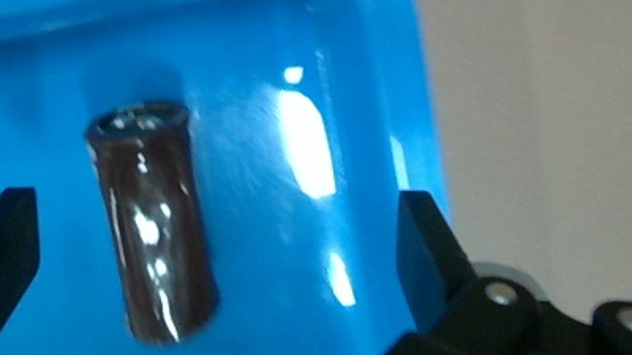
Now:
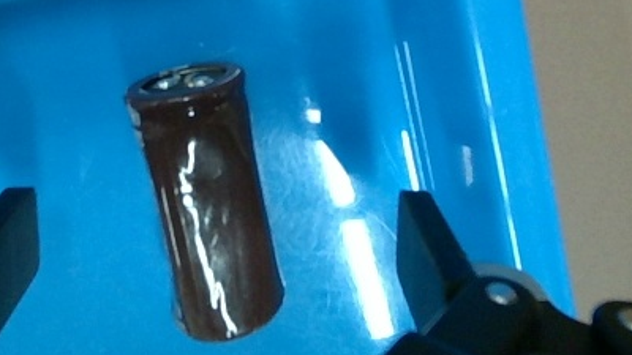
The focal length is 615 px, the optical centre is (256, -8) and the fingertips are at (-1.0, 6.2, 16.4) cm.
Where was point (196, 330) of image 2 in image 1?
[142, 337]
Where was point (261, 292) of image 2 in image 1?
[199, 301]
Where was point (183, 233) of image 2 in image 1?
[131, 254]
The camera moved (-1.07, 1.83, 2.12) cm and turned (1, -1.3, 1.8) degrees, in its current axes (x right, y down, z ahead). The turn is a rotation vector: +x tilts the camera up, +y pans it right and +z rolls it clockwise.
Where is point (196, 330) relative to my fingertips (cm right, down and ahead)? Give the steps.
Same point in image 1: (142, 337)
Lens distortion: small
Corrected for the turn = (142, 337) rotated by (-1, 1.3, -1.8) degrees = (166, 353)
Disparity in x = 166 − 196 = -30 px
Pixels from centre = 166 − 256 = -90 px
Depth = (focal length × move right − pixels from centre × move ahead) ÷ disparity = (615 × (-1.07) − (-90) × 2.12) ÷ (-30) = (-658.05 − (-190.8)) ÷ (-30) = -467.25 ÷ (-30) = 15.6 cm
Right of the camera = (x − centre x) × depth ÷ focal length = (196 − 256) × 15.6 ÷ 615 = -1.5 cm
Down from the camera = (y − centre y) × depth ÷ focal length = (330 − (-8)) × 15.6 ÷ 615 = 8.6 cm
From the fingertips = (right, down, depth) − fingertips = (-1.5, 8.6, 15.6) − (-1.0, 6.2, 16.4) = (-0.5, 2.4, -0.8) cm
Is that point where the fingertips would close? no
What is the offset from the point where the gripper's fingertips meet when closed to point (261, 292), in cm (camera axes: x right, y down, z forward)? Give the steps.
Same point in image 1: (199, 301)
Lens distortion: small
Corrected for the turn = (199, 301) rotated by (-1, 1.3, -1.8) degrees = (223, 315)
Disparity in x = 223 − 261 = -38 px
Pixels from centre = 223 − 256 = -33 px
Depth = (focal length × move right − pixels from centre × move ahead) ÷ disparity = (615 × (-1.07) − (-33) × 2.12) ÷ (-38) = (-658.05 − (-69.96)) ÷ (-38) = -588.09 ÷ (-38) = 15.5 cm
Right of the camera = (x − centre x) × depth ÷ focal length = (261 − 256) × 15.5 ÷ 615 = 0.1 cm
Down from the camera = (y − centre y) × depth ÷ focal length = (292 − (-8)) × 15.5 ÷ 615 = 7.6 cm
From the fingertips = (right, down, depth) − fingertips = (0.1, 7.6, 15.5) − (-1.0, 6.2, 16.4) = (1.1, 1.4, -0.9) cm
Is that point where the fingertips would close? maybe
